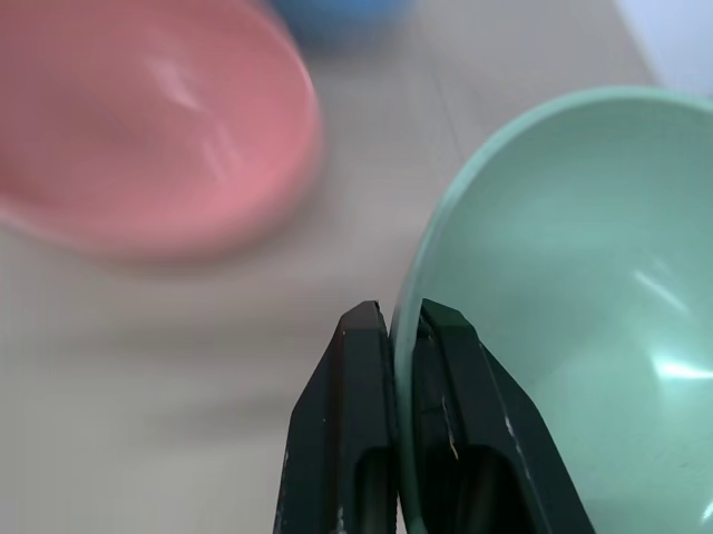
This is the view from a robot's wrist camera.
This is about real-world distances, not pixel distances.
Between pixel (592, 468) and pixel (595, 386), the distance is 23 millimetres.
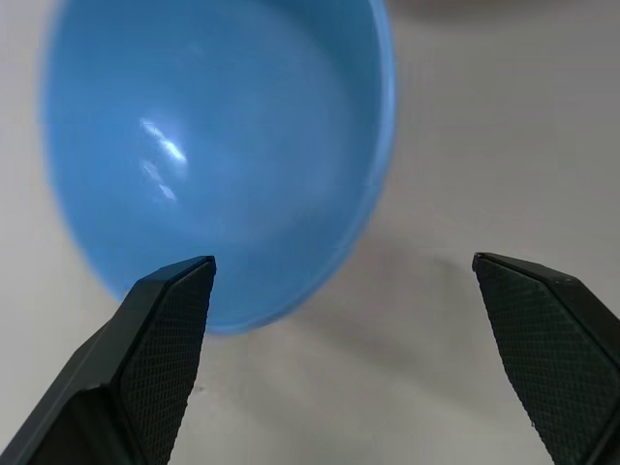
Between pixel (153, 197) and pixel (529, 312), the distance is 147 millimetres.
